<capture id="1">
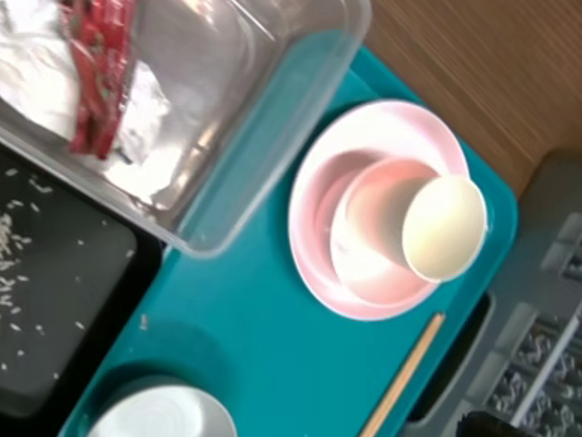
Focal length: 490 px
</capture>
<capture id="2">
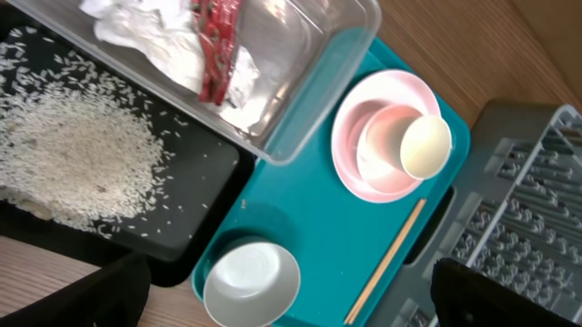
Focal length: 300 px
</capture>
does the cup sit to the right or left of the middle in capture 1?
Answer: right
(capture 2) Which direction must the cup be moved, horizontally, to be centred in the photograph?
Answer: left
